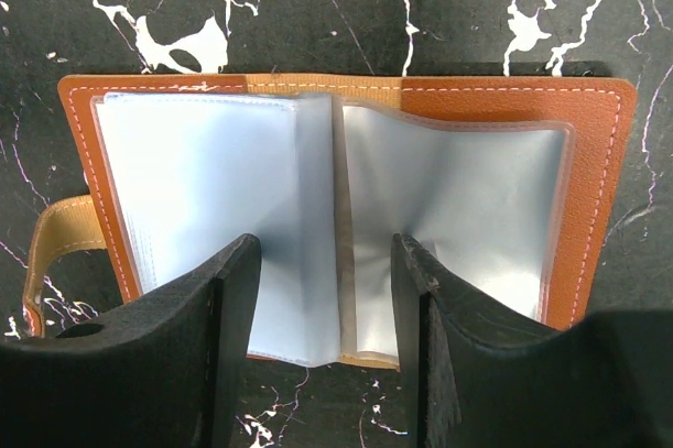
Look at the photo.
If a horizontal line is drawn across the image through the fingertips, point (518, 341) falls below it.
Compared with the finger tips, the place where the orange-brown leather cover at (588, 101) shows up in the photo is higher.
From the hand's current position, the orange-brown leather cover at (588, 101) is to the right.
